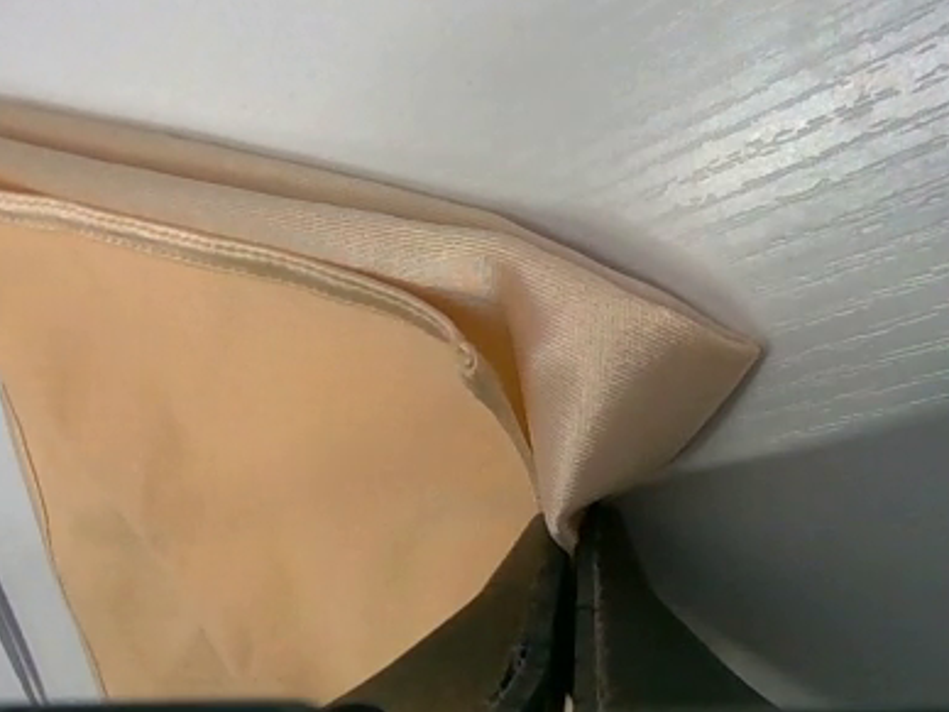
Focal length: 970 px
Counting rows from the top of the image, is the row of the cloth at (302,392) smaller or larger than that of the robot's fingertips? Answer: smaller
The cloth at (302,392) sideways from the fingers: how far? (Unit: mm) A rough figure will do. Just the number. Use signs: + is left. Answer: +54
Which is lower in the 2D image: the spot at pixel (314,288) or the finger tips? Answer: the finger tips
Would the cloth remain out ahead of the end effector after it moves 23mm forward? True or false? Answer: true
